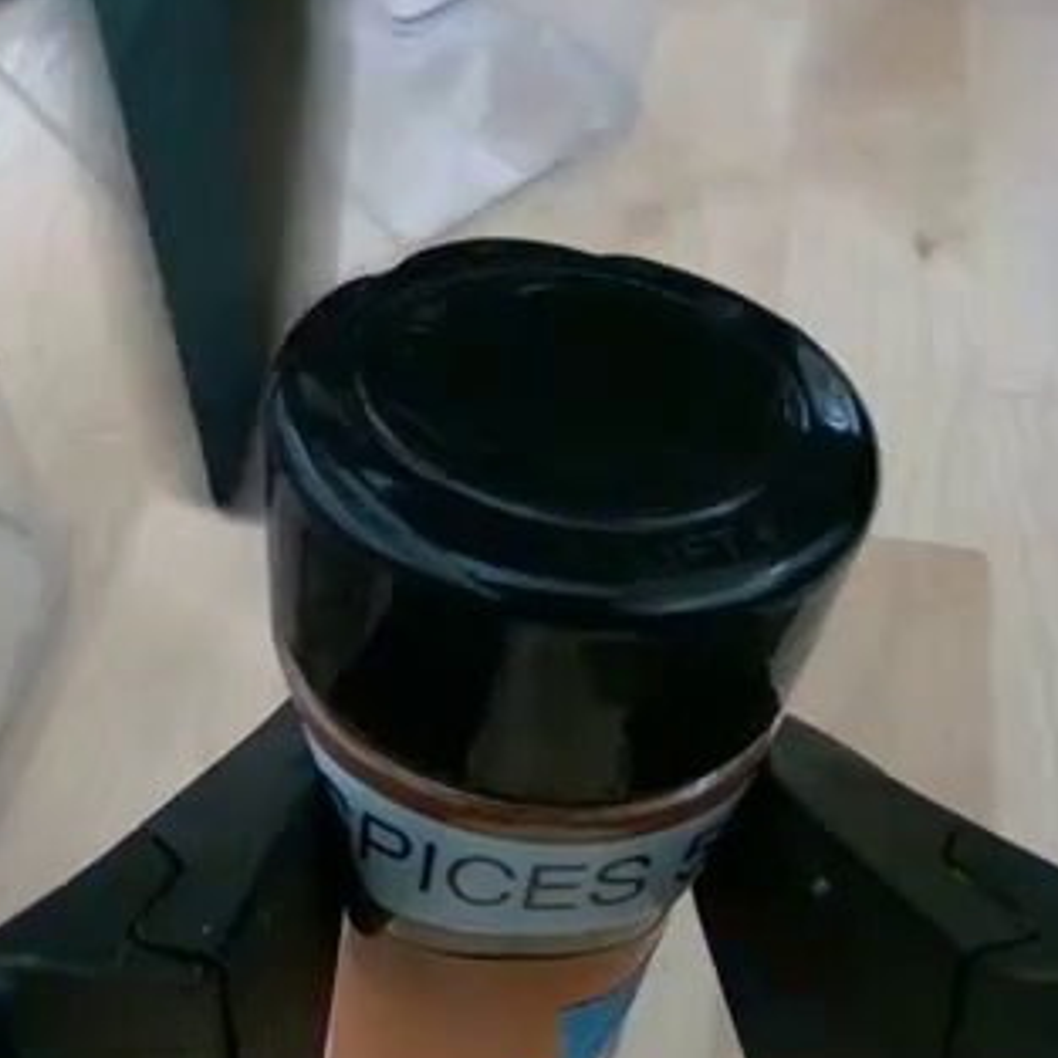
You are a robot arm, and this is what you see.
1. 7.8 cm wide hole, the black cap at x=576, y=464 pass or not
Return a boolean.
true
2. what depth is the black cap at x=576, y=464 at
0.072 m
